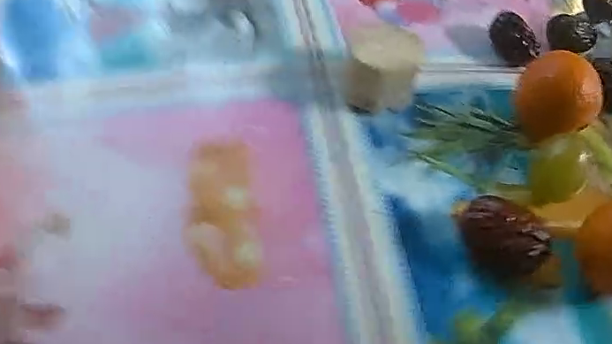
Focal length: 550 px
- After mirroring the image horizontally, which of the two has the smaller x coordinate, the brown date or the pale block near x=381, y=66?
= the brown date
- In a horizontally flipped copy of this photo, which side of the pale block near x=381, y=66 would the green grape near x=561, y=168 be on: right or left?
= left
- Suppose the photo is turned upside down. Does the pale block near x=381, y=66 end up nearer the bottom than the brown date?
= yes
- If a printed copy of the photo were rotated by 180 degrees twice, where would the brown date be, right or left?
= right
